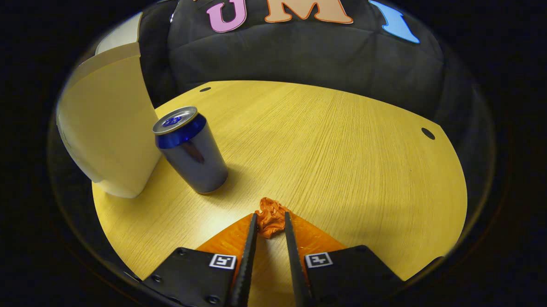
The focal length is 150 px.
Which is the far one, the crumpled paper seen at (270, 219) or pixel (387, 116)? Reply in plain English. Between the crumpled paper seen at (270, 219) and pixel (387, 116), the more distant from the lens is pixel (387, 116).
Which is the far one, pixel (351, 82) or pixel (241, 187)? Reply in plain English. Between pixel (351, 82) and pixel (241, 187), the more distant from the lens is pixel (351, 82).
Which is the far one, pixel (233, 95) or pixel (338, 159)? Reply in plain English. Between pixel (233, 95) and pixel (338, 159), the more distant from the lens is pixel (233, 95).
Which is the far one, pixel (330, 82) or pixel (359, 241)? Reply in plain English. Between pixel (330, 82) and pixel (359, 241), the more distant from the lens is pixel (330, 82).
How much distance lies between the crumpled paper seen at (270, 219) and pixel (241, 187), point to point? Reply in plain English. The direct distance between the crumpled paper seen at (270, 219) and pixel (241, 187) works out to 7 cm.
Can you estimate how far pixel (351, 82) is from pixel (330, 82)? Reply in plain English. Measured point to point, pixel (330, 82) and pixel (351, 82) are 9 cm apart.
